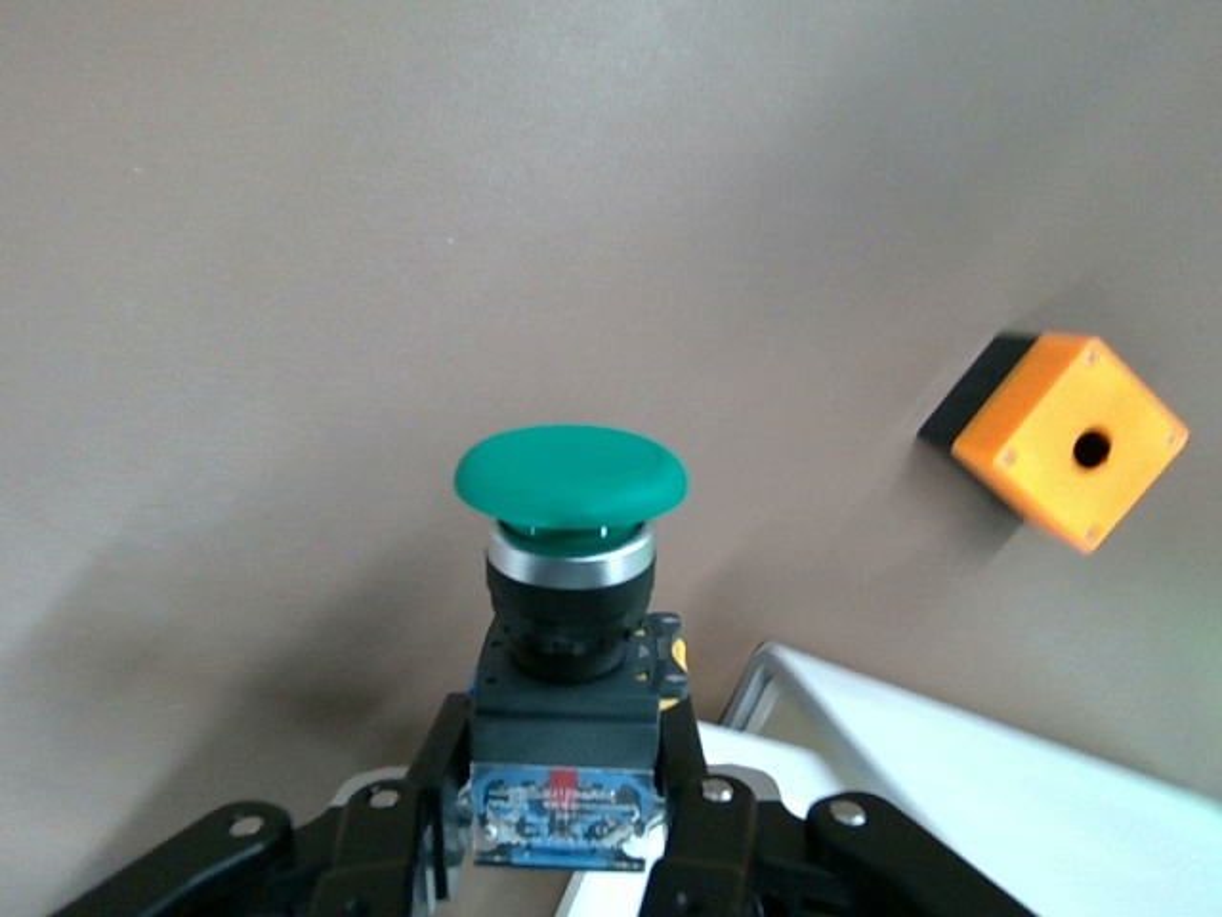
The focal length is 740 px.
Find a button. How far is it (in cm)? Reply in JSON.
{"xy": [569, 478], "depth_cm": 11.9}
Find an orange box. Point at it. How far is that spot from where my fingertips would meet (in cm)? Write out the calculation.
Where the fingertips would meet: pixel (567, 730), depth ≈ 16.4 cm
Orange box: pixel (1058, 438), depth ≈ 33.8 cm
Ahead = object depth - fingertip depth = 33.8 - 16.4 = 17.4 cm
Right of the fingertips ≈ 21.5 cm
Down from the fingertips ≈ -7.0 cm
Straight-line distance = √(ahead² + right² + down²) = √(17.4² + 21.5² + (-7.0)²) = 28.5 cm
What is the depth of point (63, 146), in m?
0.299
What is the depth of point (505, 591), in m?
0.120
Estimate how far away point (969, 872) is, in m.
0.095
